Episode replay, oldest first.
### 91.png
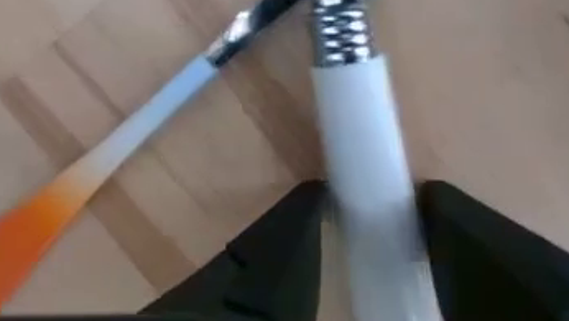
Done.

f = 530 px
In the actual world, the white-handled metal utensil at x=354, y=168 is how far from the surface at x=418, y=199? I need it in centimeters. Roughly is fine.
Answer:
2 centimetres
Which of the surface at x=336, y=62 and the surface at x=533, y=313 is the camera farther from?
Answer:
the surface at x=336, y=62
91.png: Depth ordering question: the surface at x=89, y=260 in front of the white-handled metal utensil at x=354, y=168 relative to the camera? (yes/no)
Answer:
no
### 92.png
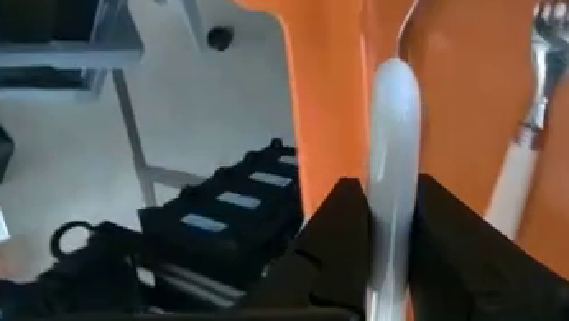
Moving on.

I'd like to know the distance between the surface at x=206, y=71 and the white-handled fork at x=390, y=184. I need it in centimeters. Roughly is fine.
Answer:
147 centimetres
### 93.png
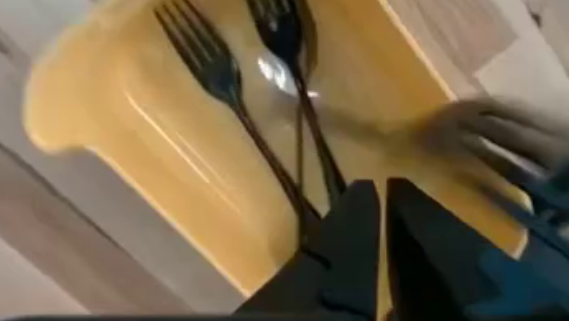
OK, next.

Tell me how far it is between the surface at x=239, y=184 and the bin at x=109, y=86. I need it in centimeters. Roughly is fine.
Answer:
9 centimetres
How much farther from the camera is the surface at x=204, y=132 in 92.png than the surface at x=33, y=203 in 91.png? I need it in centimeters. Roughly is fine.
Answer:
151 centimetres
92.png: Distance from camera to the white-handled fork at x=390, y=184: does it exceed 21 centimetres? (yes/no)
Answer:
no
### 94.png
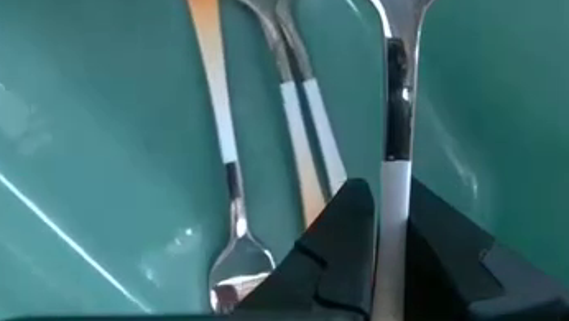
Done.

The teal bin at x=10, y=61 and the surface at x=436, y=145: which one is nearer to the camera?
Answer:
the teal bin at x=10, y=61
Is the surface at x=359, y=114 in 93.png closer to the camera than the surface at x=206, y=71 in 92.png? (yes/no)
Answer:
yes
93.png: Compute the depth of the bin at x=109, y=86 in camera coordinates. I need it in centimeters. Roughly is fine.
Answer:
29 centimetres
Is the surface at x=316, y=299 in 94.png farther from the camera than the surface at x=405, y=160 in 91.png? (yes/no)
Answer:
no
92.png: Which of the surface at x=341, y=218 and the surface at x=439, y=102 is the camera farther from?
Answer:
the surface at x=439, y=102
